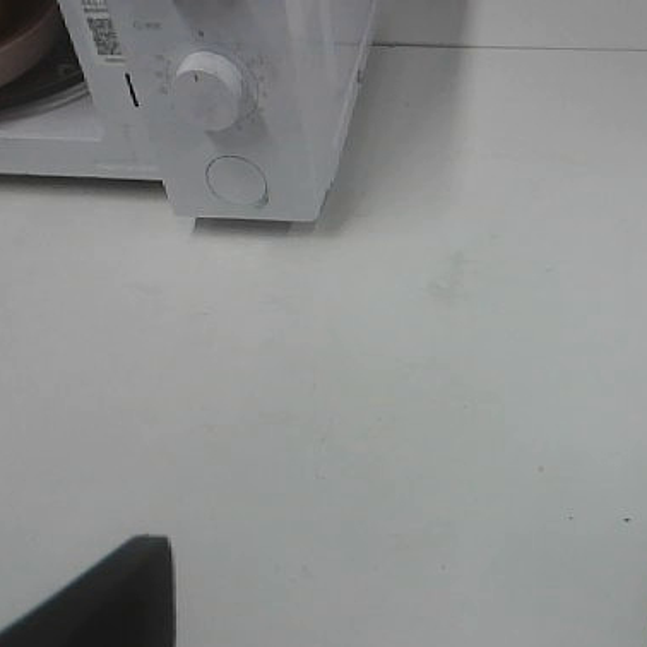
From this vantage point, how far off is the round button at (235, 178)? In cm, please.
50.8
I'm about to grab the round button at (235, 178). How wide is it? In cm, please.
3.8
